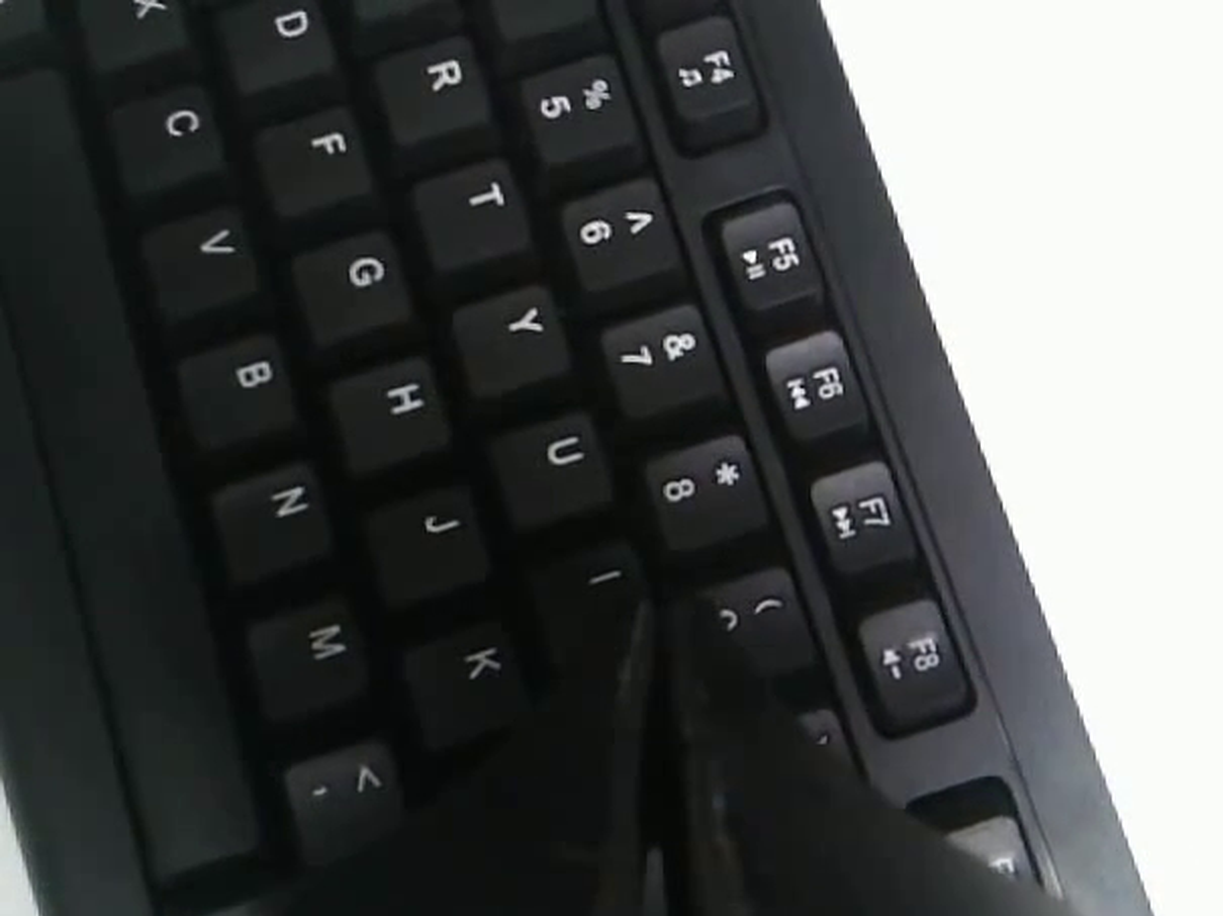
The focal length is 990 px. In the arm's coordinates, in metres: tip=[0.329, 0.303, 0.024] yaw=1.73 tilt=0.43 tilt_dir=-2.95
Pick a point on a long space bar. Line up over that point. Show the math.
Long space bar: pixel (132, 561)
Spot straight below the gripper: (656, 706)
Gap right in the picture ≈ -0.072 m
Gap up in the picture ≈ 0.018 m
Picture right, in the arm's axes = (cos(yaw), sin(yaw)) = (cos(1.73), sin(1.73)) = (-0.159, 0.987)
Picture up, in the arm's axes = (-sin(yaw), cos(yaw)) = (-0.987, -0.159)
Move = gap right · picture right + gap up · picture up = -0.072 · (-0.159, 0.987) + 0.018 · (-0.987, -0.159) = (-0.006, -0.074) m
New position = tip + move = (0.329, 0.303) + (-0.006, -0.074) = (0.323, 0.229) m
Length of the move = √((-0.006)² + (-0.074)²) = 0.074 m
Lined up before the move (within 0.02 m)? 0.074 ≥ 0.02, so no
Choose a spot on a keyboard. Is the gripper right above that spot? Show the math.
Keyboard: pixel (451, 332)
Spot straight below the gripper: (656, 706)
Gap right in the picture ≈ -0.029 m
Gap up in the picture ≈ 0.050 m
Picture right, in the arm's axes = (cos(yaw), sin(yaw)) = (cos(1.73), sin(1.73)) = (-0.159, 0.987)
Picture up, in the arm's axes = (-sin(yaw), cos(yaw)) = (-0.987, -0.159)
Move = gap right · picture right + gap up · picture up = -0.029 · (-0.159, 0.987) + 0.050 · (-0.987, -0.159) = (-0.045, -0.037) m
New position = tip + move = (0.329, 0.303) + (-0.045, -0.037) = (0.284, 0.266) m
Length of the move = √((-0.045)² + (-0.037)²) = 0.058 m
Lined up (within 0.02 m)? 0.058 ≥ 0.02, so no
